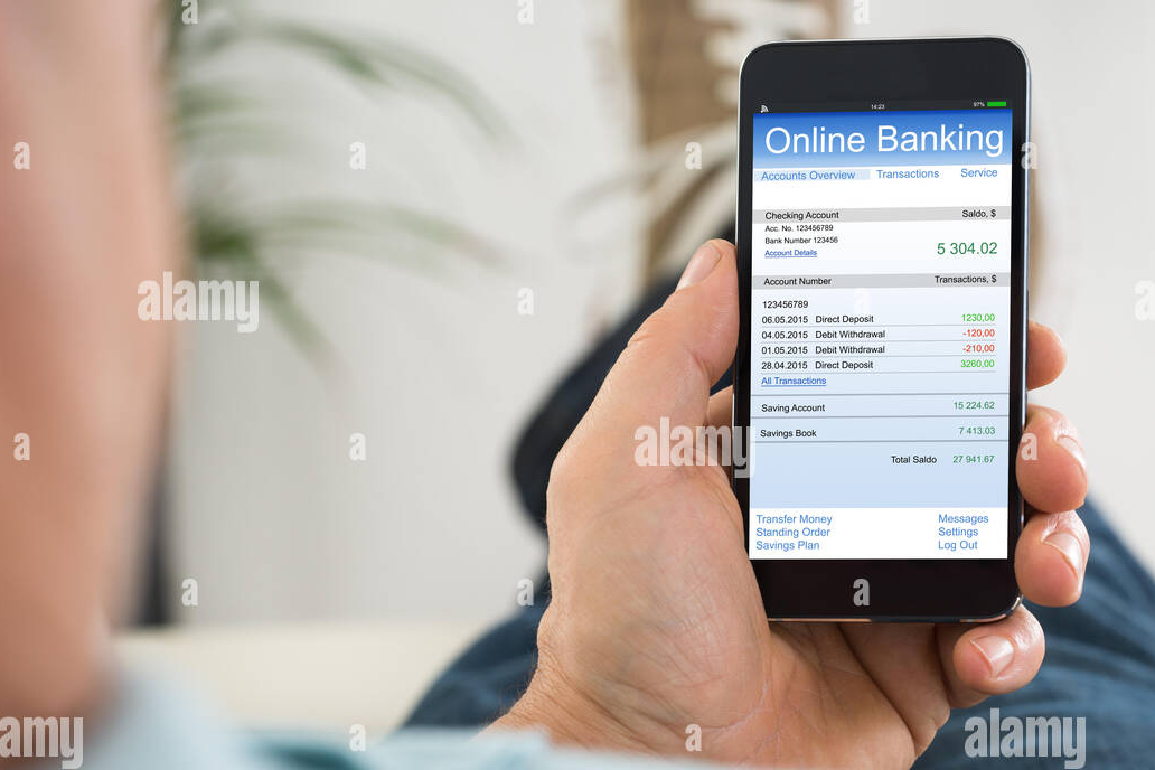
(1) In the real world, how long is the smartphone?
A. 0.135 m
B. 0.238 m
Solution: A
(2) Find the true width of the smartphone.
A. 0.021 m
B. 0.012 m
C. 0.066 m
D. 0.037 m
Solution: C
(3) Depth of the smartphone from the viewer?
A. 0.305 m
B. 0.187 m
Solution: A
